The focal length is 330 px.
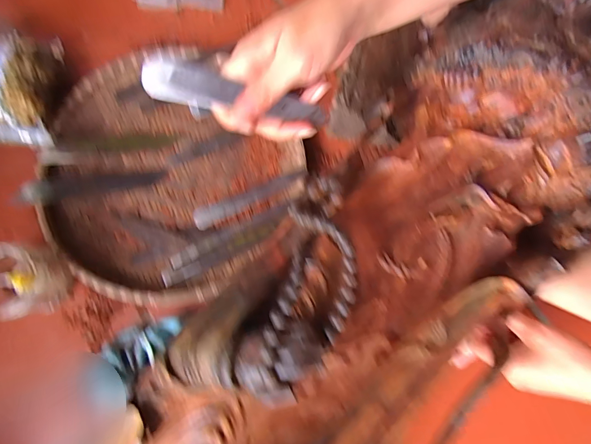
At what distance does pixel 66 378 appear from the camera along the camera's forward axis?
44.7 cm

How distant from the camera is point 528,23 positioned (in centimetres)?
27.1

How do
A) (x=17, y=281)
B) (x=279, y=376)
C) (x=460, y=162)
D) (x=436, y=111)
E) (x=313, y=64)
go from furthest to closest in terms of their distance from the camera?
(x=17, y=281), (x=436, y=111), (x=460, y=162), (x=313, y=64), (x=279, y=376)

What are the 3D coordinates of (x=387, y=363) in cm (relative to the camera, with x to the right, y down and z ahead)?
(5.4, 8.4, 19.7)

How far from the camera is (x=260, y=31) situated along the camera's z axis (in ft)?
0.75

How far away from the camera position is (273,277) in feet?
0.74

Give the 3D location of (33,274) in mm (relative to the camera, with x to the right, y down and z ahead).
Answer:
(-284, 57, 361)

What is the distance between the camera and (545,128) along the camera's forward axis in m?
0.28

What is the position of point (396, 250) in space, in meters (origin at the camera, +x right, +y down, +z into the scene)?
(0.069, 0.020, 0.230)

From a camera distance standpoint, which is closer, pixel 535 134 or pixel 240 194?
pixel 535 134

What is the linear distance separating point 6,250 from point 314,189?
0.35 m

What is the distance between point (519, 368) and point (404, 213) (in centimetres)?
22.5

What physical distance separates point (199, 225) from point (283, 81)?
263mm

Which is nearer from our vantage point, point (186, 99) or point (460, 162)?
point (186, 99)

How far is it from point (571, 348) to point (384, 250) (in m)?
0.23

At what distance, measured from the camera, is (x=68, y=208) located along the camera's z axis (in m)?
0.43

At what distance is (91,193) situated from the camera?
43.9cm

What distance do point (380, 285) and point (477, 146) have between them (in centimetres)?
14.8

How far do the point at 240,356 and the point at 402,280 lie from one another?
114 millimetres

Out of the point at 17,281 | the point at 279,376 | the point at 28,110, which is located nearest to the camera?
the point at 279,376

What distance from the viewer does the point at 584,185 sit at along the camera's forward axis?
296mm

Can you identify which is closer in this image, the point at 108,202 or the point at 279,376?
the point at 279,376

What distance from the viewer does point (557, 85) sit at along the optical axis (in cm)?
25.6
